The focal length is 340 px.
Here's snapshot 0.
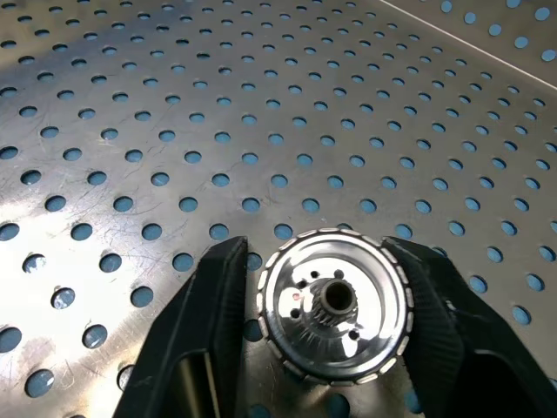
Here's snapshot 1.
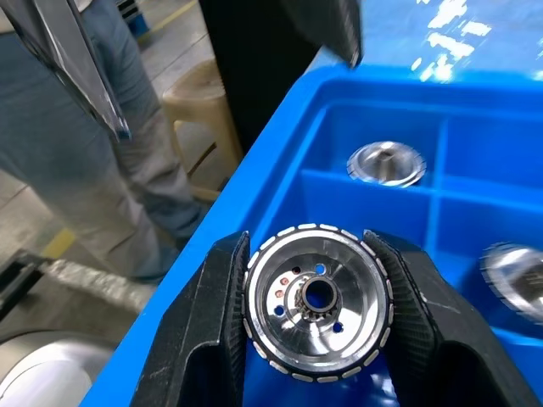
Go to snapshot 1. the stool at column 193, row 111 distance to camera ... 85.7 cm
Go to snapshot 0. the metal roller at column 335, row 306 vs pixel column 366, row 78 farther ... Pixel column 366, row 78
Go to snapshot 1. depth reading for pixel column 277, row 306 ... 8.1 cm
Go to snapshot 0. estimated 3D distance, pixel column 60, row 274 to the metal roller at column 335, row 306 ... 8.1 cm
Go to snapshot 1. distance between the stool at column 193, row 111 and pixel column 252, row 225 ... 80.0 cm
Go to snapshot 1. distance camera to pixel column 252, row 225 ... 12.0 cm
